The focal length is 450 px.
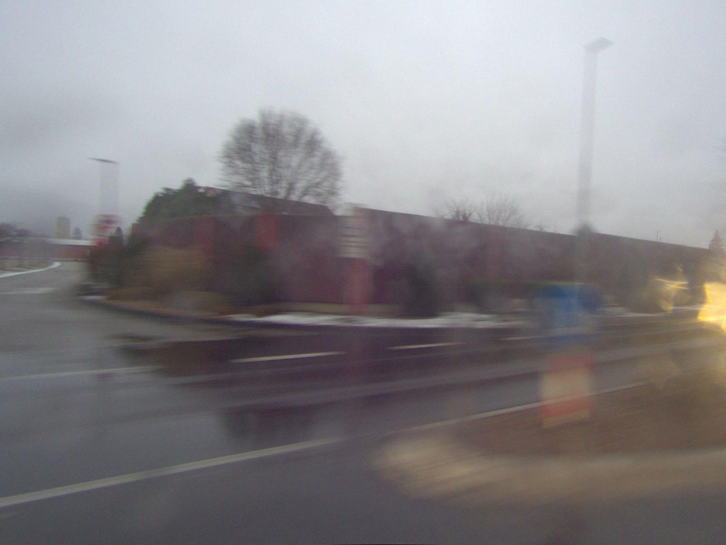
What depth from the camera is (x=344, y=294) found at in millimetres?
13676

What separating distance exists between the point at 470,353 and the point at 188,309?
28.1 ft

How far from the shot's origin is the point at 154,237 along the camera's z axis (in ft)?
61.6

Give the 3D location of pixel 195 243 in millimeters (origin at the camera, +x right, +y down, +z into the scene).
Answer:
(-5771, -962, 15780)

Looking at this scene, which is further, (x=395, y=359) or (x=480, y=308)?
(x=480, y=308)

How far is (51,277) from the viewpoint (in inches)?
1031

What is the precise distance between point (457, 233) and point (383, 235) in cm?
321

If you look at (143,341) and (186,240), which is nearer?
(143,341)

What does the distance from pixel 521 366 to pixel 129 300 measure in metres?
12.5

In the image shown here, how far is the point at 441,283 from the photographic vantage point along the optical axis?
13.1 meters

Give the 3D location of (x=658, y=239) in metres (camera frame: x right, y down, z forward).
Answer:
(16.89, -1.80, 24.66)

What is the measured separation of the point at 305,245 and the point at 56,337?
6.78 meters

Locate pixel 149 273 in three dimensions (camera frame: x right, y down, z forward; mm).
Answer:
(-6993, 23, 15041)

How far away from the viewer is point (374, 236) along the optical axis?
543 inches

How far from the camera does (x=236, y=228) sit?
14.8 meters

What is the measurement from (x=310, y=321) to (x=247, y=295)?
2473 millimetres

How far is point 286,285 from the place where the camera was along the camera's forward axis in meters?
14.1

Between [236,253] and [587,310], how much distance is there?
10.7 metres

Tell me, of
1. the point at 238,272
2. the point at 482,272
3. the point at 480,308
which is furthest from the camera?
the point at 482,272

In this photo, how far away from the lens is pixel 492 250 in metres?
16.9

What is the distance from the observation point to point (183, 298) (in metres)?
13.2

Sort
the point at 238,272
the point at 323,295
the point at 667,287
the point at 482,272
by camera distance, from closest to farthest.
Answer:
1. the point at 238,272
2. the point at 323,295
3. the point at 482,272
4. the point at 667,287

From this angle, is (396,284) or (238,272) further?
(396,284)
